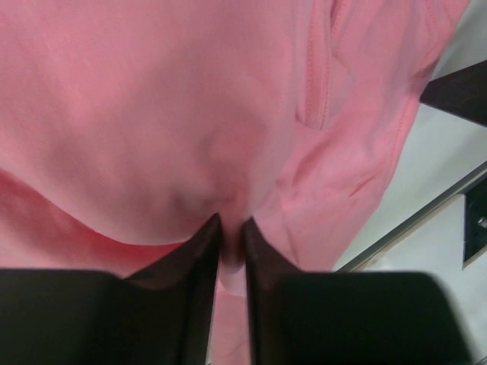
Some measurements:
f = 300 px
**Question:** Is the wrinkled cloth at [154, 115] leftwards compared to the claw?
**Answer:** yes

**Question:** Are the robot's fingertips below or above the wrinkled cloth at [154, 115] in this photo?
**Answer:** below

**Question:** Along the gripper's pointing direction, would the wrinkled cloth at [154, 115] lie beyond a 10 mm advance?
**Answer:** yes

